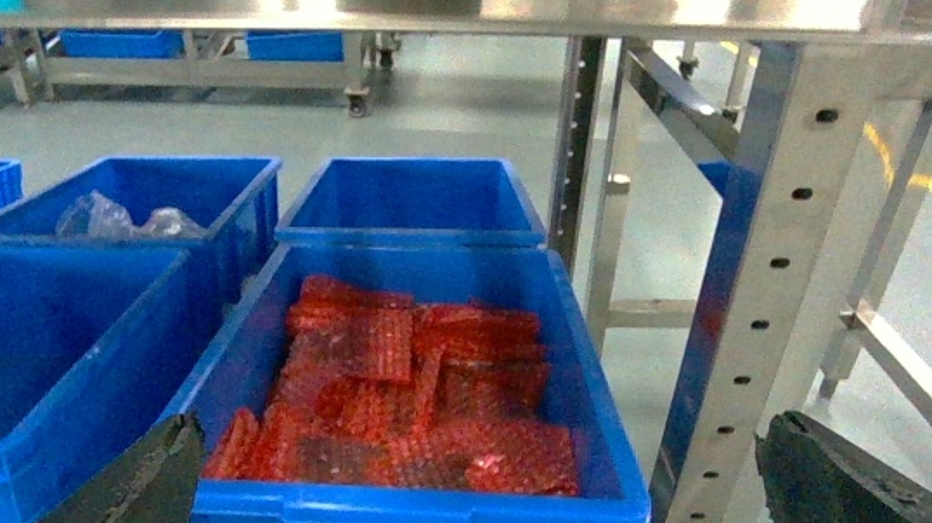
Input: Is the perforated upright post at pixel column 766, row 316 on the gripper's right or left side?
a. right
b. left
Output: a
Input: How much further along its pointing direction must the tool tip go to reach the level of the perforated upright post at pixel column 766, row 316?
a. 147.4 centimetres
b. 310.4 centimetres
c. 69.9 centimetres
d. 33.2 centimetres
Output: d
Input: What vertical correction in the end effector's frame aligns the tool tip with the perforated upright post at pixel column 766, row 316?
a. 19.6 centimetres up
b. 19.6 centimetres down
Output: b
